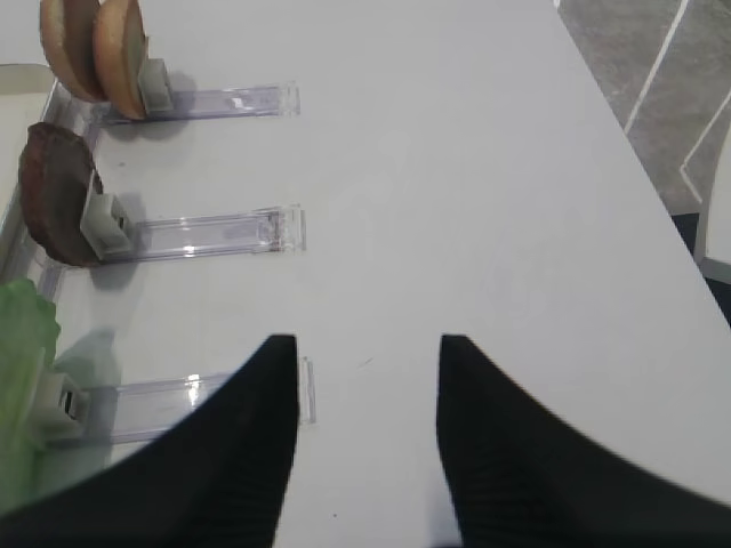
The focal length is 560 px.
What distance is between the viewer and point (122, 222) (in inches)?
15.07

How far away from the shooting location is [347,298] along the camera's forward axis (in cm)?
37.2

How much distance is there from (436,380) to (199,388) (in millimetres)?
142

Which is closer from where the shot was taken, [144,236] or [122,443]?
[122,443]

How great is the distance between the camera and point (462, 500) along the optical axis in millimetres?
102

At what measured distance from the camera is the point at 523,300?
0.372m

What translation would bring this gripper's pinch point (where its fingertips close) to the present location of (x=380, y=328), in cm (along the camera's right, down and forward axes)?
(0.8, 2.2, 23.7)

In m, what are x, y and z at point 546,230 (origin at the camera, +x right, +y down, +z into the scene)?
(0.129, -0.019, 0.407)

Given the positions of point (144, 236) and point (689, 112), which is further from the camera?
point (689, 112)

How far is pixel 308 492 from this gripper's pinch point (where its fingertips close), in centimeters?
20.6

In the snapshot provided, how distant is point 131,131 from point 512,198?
1.034 ft

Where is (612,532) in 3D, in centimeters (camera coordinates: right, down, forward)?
(2.3, 2.6, 5.3)

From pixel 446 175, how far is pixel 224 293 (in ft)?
0.632

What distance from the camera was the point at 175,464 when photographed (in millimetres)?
71

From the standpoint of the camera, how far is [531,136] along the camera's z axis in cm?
46.5

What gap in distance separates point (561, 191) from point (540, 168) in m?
0.027

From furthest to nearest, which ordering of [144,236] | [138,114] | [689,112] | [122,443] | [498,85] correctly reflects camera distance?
[689,112] > [498,85] > [138,114] > [144,236] > [122,443]

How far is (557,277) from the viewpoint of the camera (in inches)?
15.07

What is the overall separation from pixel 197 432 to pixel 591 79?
1.717ft

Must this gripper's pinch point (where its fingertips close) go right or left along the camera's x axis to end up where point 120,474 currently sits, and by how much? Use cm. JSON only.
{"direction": "left", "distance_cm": 3.0}

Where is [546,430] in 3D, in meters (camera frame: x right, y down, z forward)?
(0.025, 0.025, 0.080)

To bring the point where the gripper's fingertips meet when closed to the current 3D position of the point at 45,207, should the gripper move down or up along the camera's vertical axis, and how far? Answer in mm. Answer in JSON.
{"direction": "up", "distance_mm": 52}

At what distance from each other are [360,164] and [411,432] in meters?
0.218

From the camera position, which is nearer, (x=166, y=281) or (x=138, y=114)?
(x=166, y=281)

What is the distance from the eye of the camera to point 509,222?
41.1cm

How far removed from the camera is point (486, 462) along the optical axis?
0.084 m

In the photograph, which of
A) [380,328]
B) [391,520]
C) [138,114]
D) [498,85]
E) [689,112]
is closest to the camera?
[391,520]
